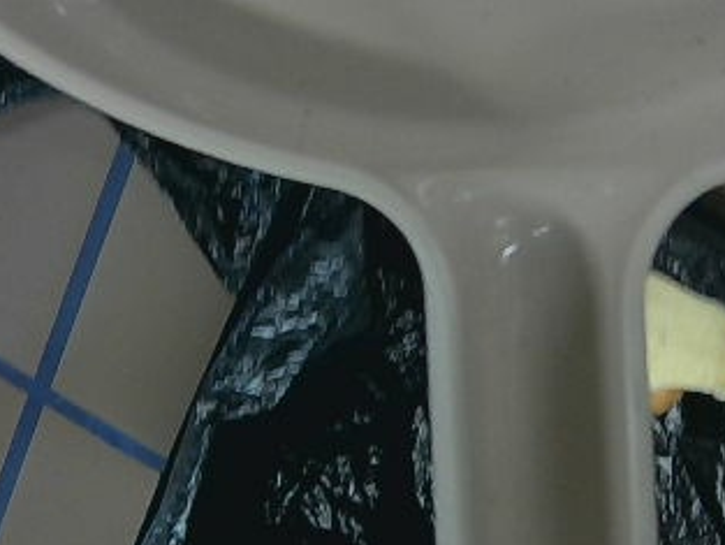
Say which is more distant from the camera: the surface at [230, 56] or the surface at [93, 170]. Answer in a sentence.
Comparing the surface at [230, 56] with the surface at [93, 170], the object at greater depth is the surface at [93, 170].
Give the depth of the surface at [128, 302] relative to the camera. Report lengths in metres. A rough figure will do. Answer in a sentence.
The surface at [128, 302] is at a depth of 0.49 metres.
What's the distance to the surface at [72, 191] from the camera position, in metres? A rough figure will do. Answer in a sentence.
The camera sees the surface at [72, 191] at a depth of 0.49 metres.
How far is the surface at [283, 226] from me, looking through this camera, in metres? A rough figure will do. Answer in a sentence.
The z-distance from the camera to the surface at [283, 226] is 0.41 metres.
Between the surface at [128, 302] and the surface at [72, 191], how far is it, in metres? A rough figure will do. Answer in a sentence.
Measured point to point, the surface at [72, 191] and the surface at [128, 302] are 0.05 metres apart.
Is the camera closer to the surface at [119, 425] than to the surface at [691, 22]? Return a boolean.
false
